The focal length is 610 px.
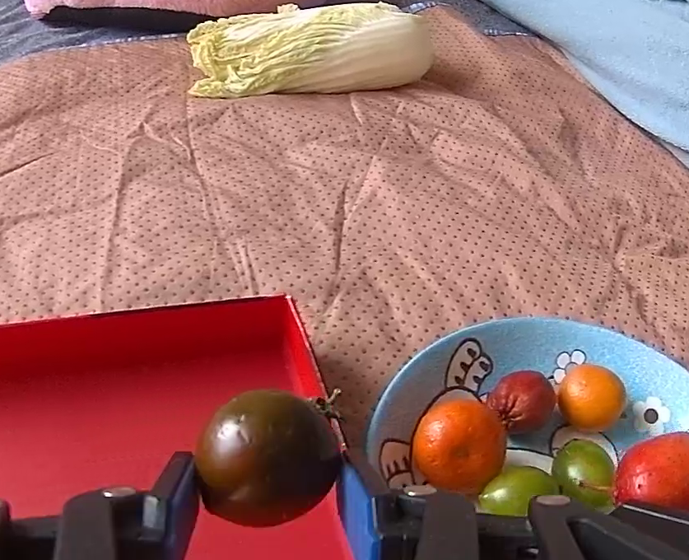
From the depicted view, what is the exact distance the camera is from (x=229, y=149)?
1.437 feet

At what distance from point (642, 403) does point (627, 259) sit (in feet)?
0.435

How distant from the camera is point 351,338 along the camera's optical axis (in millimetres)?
316

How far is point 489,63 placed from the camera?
552 millimetres

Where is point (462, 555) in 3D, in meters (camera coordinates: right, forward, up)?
(0.018, 0.081, -0.039)

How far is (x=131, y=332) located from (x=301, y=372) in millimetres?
82

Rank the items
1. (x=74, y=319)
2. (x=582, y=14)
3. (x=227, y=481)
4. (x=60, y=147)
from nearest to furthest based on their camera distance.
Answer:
(x=227, y=481) → (x=74, y=319) → (x=60, y=147) → (x=582, y=14)

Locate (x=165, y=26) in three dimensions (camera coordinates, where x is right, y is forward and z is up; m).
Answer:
(-0.175, 0.569, 0.261)

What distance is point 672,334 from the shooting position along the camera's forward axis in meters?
0.334

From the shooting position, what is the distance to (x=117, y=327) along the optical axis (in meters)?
0.270

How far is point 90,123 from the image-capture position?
0.452m

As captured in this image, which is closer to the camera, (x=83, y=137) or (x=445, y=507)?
(x=445, y=507)

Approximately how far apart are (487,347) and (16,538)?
0.857ft

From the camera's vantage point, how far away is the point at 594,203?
17.25 inches

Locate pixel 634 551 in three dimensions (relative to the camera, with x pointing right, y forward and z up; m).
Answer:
(0.045, 0.078, -0.039)

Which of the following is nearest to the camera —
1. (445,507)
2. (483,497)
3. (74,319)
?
(445,507)

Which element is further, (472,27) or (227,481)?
(472,27)

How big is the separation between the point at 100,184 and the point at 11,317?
0.129 meters

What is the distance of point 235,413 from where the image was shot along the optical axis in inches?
5.48

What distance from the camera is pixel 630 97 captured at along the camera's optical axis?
52.4cm

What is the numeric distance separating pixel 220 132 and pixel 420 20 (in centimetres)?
20.3

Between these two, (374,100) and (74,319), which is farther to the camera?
(374,100)

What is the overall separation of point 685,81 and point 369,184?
32.1 cm
